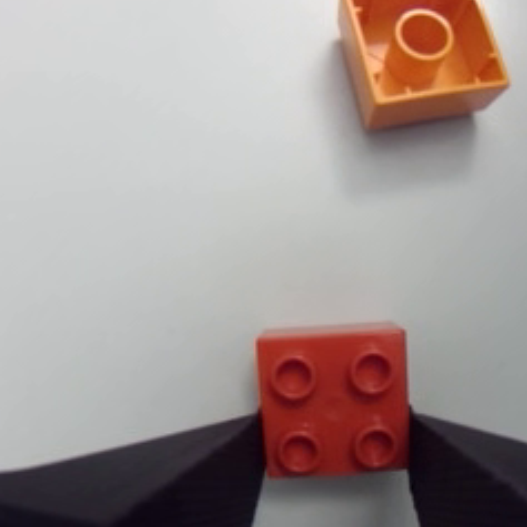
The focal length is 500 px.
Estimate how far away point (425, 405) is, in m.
0.124
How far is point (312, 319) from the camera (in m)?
0.123
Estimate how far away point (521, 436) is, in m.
0.125
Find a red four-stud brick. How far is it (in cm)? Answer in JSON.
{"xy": [336, 399], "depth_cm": 10.5}
